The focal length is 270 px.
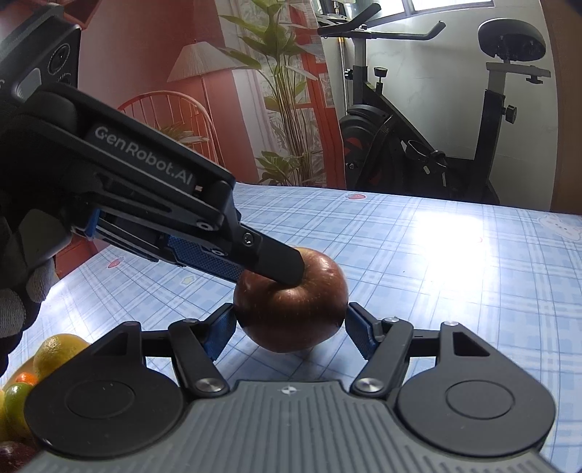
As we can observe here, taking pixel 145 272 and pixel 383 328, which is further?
pixel 145 272

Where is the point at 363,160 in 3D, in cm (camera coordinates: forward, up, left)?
(111.6, 34.7, -32.7)

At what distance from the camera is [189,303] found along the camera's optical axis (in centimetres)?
23.7

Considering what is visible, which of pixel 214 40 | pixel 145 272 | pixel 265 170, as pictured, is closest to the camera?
pixel 145 272

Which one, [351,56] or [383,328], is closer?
[383,328]

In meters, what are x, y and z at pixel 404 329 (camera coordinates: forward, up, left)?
(0.086, -0.031, -0.041)

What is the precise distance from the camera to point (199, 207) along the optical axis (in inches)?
3.01

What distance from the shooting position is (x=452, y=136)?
3.159ft

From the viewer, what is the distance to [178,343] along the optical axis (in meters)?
0.076

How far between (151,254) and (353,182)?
45.44 inches

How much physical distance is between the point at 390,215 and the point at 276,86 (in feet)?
2.590

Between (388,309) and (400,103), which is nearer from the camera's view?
(388,309)

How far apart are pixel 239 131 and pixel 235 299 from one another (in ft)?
2.838

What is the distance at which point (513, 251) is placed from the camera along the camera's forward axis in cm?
19.0

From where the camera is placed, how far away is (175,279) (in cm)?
28.1

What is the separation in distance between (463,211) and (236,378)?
29.6 cm

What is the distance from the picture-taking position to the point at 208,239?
0.315 ft

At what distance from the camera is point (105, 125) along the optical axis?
62 mm

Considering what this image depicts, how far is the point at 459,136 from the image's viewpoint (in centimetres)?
93.2

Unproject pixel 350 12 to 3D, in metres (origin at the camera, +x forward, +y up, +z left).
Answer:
(1.149, 1.340, -0.371)

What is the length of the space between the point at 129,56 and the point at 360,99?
0.892 m

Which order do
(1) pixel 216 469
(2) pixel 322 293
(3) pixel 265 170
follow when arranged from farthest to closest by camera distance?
(3) pixel 265 170
(2) pixel 322 293
(1) pixel 216 469

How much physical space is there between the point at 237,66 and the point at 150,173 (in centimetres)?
92.6
